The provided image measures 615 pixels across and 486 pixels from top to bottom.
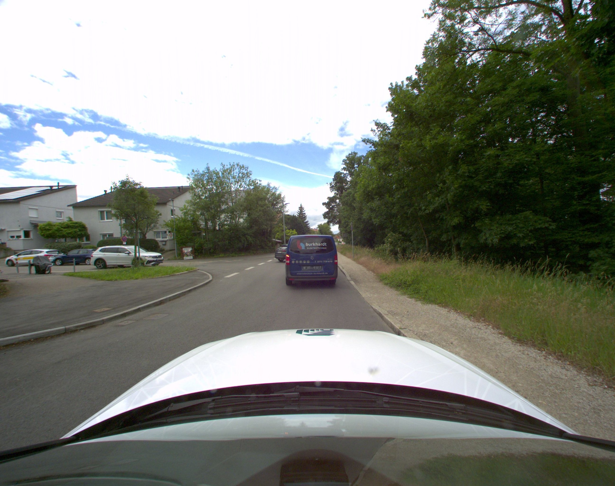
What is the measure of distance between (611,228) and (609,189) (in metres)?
1.37

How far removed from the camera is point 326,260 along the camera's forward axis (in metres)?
7.77

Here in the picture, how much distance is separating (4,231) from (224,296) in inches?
1568

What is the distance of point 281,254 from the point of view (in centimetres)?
1808

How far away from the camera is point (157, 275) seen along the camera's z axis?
1090 cm

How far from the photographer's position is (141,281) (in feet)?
31.5

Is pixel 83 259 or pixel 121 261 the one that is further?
pixel 83 259

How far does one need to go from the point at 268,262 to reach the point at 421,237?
11232 millimetres

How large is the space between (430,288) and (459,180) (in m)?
5.35

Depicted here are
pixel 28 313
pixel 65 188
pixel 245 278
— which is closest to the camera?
pixel 28 313

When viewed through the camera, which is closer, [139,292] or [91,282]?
[139,292]

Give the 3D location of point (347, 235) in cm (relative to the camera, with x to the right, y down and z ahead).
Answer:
(641, -103, 4198)

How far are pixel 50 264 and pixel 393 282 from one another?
19944 mm

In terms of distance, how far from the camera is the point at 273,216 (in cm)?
3131

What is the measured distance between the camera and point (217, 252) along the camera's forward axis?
25900 mm

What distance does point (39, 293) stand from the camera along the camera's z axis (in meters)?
7.38

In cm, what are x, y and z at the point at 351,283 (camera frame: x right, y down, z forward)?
(151, 157, 867)

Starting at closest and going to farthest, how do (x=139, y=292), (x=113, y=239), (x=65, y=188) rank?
(x=139, y=292) < (x=113, y=239) < (x=65, y=188)

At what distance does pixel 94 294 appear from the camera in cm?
701

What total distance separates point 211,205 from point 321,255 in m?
19.8

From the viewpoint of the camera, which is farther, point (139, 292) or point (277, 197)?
point (277, 197)

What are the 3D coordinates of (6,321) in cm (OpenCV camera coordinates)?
(-599, 154, 452)

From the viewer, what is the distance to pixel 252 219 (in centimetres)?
2932
